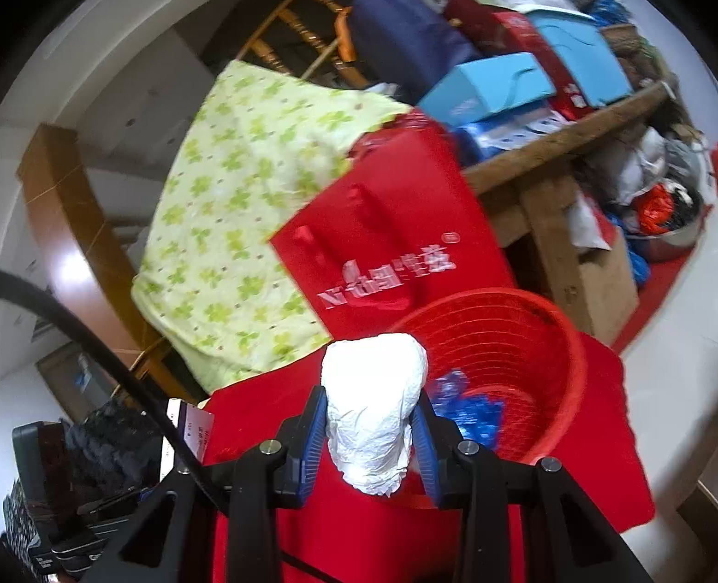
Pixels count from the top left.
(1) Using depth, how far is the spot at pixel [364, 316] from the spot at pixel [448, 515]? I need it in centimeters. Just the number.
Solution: 32.6
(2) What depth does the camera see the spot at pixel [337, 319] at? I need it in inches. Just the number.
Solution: 20.3
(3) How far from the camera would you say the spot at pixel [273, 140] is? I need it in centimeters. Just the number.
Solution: 84.0
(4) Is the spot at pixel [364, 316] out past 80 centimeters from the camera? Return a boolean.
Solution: False
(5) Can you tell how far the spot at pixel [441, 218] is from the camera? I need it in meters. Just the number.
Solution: 0.310
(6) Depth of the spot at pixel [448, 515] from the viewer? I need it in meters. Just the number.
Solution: 0.217
